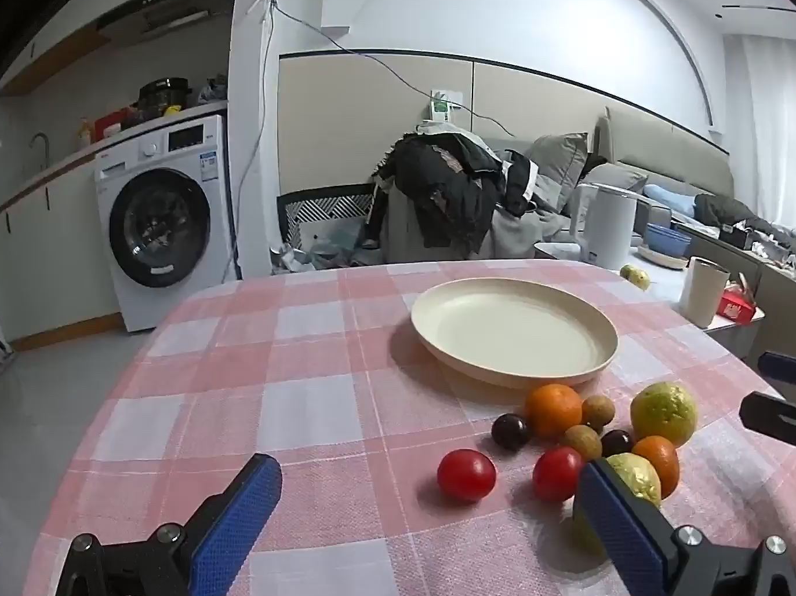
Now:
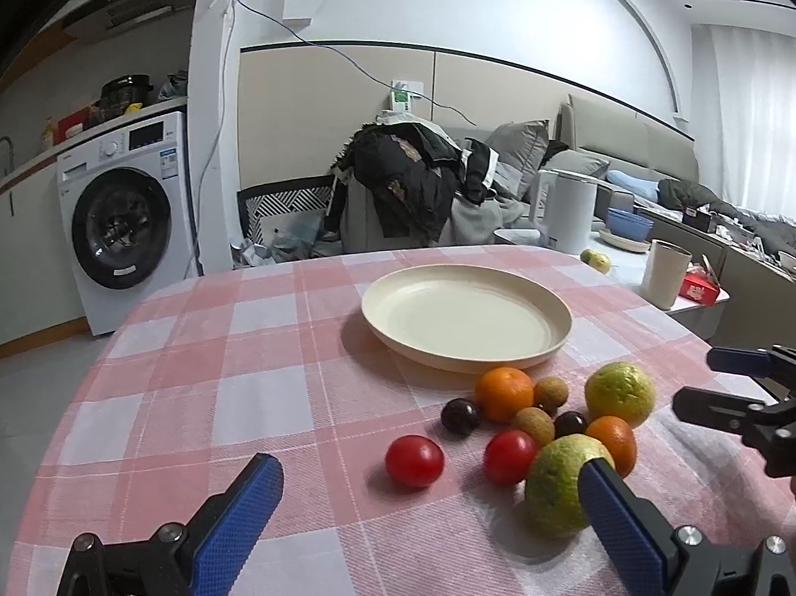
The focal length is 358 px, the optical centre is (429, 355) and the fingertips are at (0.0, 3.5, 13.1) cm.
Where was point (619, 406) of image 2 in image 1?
[664, 426]
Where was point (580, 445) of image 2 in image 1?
[629, 463]
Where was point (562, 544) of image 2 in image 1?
[606, 560]
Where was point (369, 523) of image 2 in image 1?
[418, 535]
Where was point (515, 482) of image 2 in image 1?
[564, 499]
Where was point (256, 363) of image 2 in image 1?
[302, 370]
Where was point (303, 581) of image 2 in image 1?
[348, 591]
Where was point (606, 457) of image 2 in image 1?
[653, 476]
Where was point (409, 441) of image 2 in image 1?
[462, 455]
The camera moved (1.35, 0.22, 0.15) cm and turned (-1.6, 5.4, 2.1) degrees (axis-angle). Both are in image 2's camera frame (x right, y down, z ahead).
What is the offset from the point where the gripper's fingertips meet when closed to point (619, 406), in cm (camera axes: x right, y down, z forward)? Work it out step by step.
Match in image 1: (664, 426)
Lens distortion: too large to triangulate
Depth ≈ 21.1 cm
Right of the camera ≈ 12.6 cm
Down from the camera ≈ 3.4 cm
Offset = (right, down, depth) - fingertips = (12.6, 3.4, 21.1) - (0.0, 3.5, 13.1) = (12.6, -0.1, 8.0) cm
Between the fingers? no
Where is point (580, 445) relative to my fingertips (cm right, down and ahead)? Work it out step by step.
Match in image 1: (629, 463)
Lens distortion: too large to triangulate
Depth ≈ 16.6 cm
Right of the camera ≈ 7.6 cm
Down from the camera ≈ 4.6 cm
Offset = (right, down, depth) - fingertips = (7.6, 4.6, 16.6) - (0.0, 3.5, 13.1) = (7.6, 1.1, 3.5) cm
Between the fingers? no
